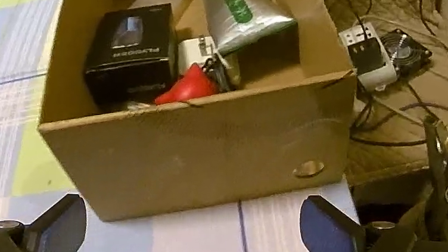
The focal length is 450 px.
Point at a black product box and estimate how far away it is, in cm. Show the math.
Pixel: (133, 53)
Edge pixels: (86, 62), (176, 49)
Apparent size = √((176 − 86)² + (62 − 49)²) = 91 px
True size ≈ 8.6 cm
Depth = focal length × true size / apparent size = 450 × 8.6 / 91 = 42.5 cm
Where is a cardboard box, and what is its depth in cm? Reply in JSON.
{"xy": [278, 134], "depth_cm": 30.2}
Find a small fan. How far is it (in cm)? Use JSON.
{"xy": [407, 56], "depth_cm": 81.8}
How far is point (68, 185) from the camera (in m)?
0.410
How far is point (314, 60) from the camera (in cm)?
38.7
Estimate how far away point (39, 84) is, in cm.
51.7
